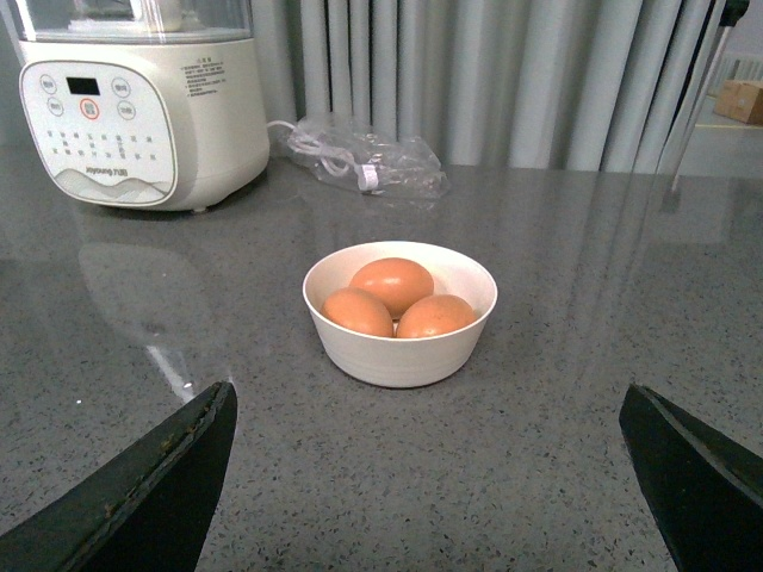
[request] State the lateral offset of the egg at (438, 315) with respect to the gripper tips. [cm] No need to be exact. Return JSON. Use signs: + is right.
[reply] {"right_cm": 2}
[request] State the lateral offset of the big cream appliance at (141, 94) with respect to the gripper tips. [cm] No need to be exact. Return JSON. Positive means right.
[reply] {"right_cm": -22}
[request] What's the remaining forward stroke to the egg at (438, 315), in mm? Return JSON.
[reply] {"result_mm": 147}
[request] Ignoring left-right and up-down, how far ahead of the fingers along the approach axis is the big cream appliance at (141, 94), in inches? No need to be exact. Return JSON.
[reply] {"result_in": 14}
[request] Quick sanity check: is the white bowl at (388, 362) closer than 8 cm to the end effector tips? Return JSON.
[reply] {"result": false}
